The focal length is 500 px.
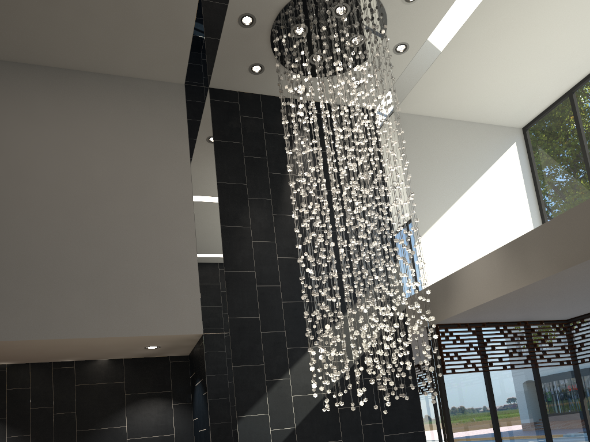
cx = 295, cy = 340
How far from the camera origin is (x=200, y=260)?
5.67 metres

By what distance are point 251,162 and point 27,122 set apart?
248cm

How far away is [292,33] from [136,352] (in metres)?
3.95

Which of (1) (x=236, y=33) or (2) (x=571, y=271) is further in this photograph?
(1) (x=236, y=33)

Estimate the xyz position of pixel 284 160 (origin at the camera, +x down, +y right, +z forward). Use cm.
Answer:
(-228, -14, 630)

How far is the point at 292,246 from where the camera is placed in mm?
6082

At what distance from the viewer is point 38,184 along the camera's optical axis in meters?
5.27

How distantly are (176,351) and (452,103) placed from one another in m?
5.15

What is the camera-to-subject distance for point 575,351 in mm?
7095

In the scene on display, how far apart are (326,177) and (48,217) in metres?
3.35

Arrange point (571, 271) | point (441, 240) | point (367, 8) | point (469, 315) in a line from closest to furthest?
point (571, 271) < point (367, 8) < point (469, 315) < point (441, 240)

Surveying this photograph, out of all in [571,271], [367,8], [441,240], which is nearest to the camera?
[571,271]

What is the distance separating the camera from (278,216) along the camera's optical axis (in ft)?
20.0

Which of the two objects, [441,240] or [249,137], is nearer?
[249,137]

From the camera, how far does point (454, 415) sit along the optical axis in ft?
20.7

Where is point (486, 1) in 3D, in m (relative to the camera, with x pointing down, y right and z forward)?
(-3.64, 2.05, 5.33)

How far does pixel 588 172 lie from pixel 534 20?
2164 millimetres

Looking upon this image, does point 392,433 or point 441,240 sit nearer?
point 392,433

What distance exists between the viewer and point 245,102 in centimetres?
630

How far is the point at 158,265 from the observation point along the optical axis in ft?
18.0

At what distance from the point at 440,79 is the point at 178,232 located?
3.98m

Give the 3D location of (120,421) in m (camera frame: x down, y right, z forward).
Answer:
(1.02, -2.20, 6.24)

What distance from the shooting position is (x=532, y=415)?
22.0 feet
